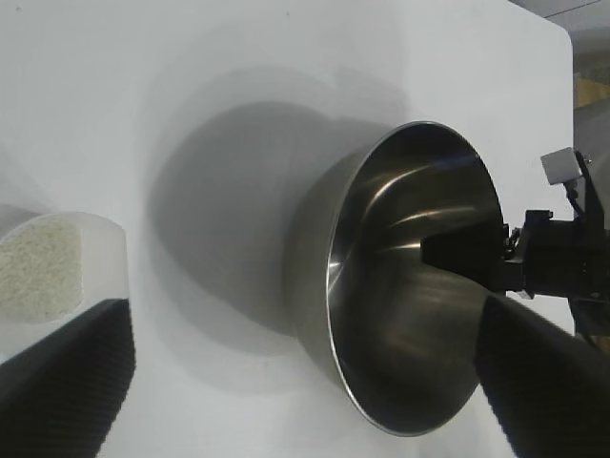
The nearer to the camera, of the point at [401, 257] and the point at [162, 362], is the point at [162, 362].
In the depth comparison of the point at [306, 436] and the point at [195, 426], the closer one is the point at [195, 426].
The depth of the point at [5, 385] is eight centimetres.
